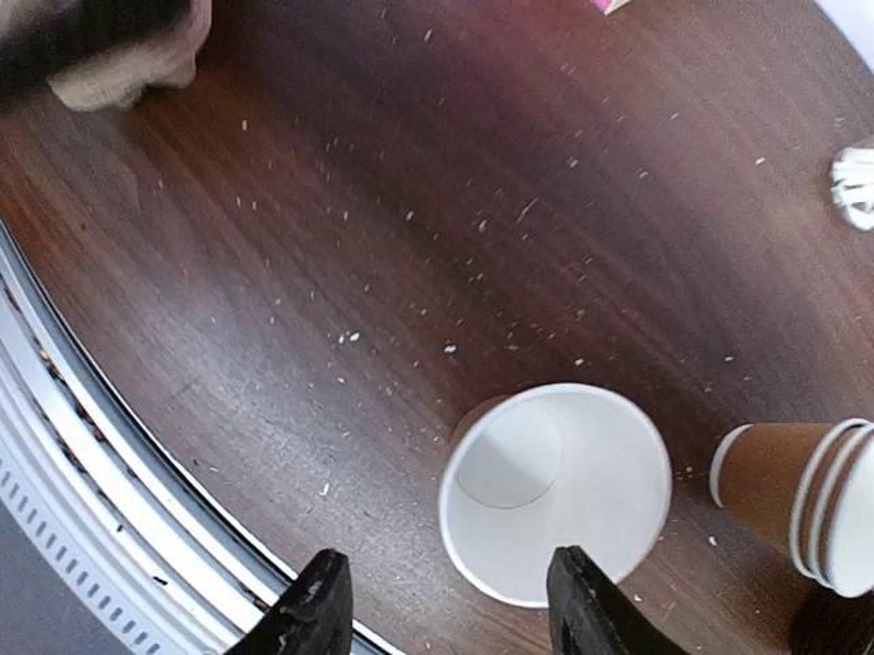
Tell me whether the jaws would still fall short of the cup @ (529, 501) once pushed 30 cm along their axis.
No
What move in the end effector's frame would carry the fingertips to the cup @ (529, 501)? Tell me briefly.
You'd move 4.6 cm right, 9.9 cm down and 12.1 cm forward.
